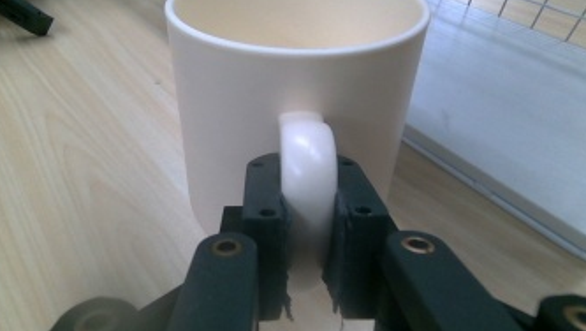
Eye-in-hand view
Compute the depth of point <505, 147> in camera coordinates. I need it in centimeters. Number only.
22.3
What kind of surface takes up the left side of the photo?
It is a light surface with a wood-grain pattern.
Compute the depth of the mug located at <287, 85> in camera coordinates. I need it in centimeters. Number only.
9.0
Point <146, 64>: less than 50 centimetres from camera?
Yes.
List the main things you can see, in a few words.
Mug, black gripper, wood-grain surface, pale flat panel, wire grid
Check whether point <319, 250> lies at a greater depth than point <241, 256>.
Yes.
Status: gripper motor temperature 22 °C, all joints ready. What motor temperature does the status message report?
The gripper motor temperature is reported as 22 °C.
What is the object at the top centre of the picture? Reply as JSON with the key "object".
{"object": "mug"}
